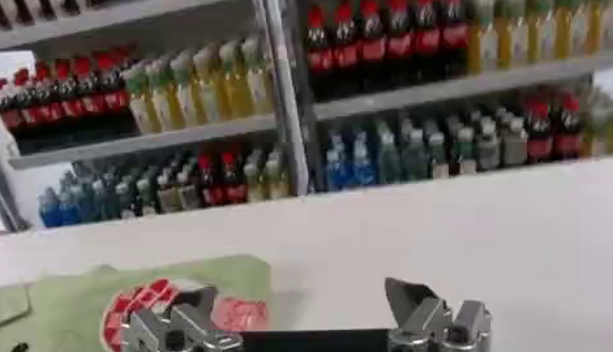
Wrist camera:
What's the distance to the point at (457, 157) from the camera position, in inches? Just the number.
49.8
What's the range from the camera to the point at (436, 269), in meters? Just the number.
0.375
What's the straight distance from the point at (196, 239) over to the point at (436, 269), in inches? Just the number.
10.8
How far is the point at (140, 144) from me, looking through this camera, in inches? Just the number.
51.3
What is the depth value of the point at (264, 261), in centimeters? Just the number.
41.7
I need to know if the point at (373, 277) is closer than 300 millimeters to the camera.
no
